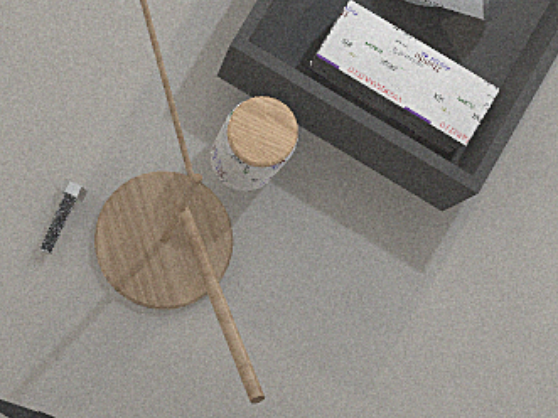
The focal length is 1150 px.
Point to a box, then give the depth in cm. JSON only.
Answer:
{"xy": [403, 78], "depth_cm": 127.8}

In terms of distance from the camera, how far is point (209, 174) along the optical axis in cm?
130.8

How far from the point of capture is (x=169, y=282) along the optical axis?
4.159 feet

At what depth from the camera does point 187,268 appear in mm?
1273

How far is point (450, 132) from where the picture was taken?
1.280 m

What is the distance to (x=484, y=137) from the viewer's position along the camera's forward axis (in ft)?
4.250
